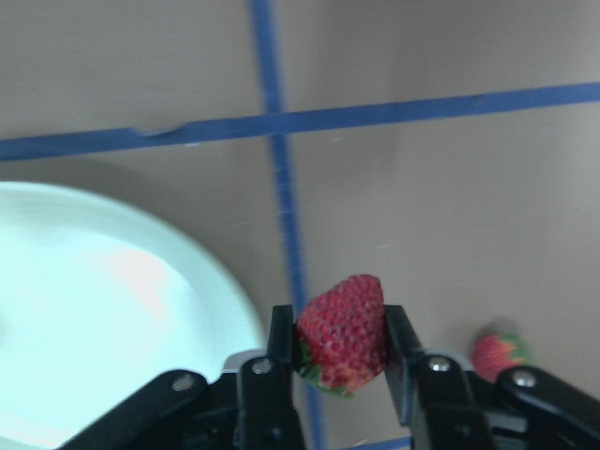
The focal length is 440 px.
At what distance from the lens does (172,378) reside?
105 mm

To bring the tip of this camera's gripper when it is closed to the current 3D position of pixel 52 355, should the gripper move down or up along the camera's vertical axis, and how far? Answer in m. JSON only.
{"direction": "down", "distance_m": 0.032}

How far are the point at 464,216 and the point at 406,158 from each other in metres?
0.050

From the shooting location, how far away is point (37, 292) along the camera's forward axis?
214mm

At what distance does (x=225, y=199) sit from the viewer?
0.212 meters

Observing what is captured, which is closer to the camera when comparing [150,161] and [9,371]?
[150,161]

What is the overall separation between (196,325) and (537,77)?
0.700 feet

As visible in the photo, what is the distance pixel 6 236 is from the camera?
192mm

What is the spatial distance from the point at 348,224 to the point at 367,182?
0.97 inches

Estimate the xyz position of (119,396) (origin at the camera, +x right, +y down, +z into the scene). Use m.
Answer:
(-0.108, 0.099, 0.252)

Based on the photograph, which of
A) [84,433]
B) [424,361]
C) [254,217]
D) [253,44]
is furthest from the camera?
[254,217]

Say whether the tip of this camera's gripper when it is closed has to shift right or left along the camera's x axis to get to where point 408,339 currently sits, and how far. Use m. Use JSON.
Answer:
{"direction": "right", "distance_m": 0.018}

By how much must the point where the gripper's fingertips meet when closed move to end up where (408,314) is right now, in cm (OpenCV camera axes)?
(4.9, 1.6, 10.5)

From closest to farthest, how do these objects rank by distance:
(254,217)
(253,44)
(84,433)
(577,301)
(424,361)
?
(84,433), (424,361), (253,44), (254,217), (577,301)

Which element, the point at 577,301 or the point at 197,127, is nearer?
the point at 197,127

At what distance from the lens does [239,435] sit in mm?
81

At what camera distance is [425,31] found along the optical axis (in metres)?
0.193

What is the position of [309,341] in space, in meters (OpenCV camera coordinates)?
(0.001, 0.036, 0.132)

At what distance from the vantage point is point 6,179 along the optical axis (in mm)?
196

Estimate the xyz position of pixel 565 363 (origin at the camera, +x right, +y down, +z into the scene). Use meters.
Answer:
(0.179, 0.097, 0.303)

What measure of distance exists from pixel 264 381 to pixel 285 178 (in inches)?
4.84

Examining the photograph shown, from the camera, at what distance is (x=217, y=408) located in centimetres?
10.4

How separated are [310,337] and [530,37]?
0.171 meters

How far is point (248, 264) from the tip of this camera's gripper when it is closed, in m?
0.085

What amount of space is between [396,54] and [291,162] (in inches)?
2.67

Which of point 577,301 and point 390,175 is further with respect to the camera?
point 577,301

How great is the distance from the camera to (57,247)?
0.670 feet
